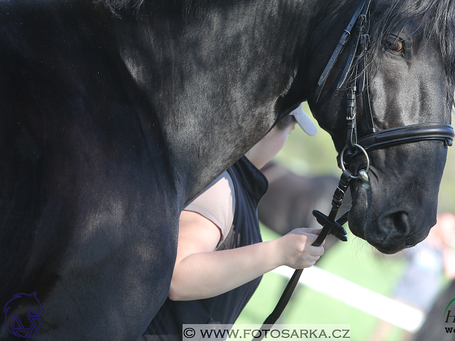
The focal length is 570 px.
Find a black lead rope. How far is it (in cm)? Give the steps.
Location: (324, 231)
Endpoints: (260, 339), (353, 176)
Apparent size = sqrt((353 - 260)^2 + (339 - 176)^2) = 188 px
Real size ≈ 43.8 cm
Depth = focal length * real size / apparent size = 570 * 43.8 / 188 = 132.8 cm
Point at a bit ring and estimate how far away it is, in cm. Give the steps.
Location: (364, 155)
Endpoints: (341, 153), (369, 165)
Apparent size = sqrt((369 - 341)^2 + (165 - 153)^2) = 30 px
Real size ≈ 6.9 cm
Depth = focal length * real size / apparent size = 570 * 6.9 / 30 = 131.1 cm
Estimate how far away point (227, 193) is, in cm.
148.5
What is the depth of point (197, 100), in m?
1.30
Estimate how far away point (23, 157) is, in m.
1.03
